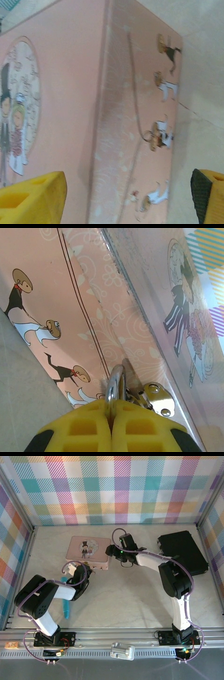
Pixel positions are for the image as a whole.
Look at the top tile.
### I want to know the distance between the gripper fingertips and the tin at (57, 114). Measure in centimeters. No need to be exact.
6 centimeters

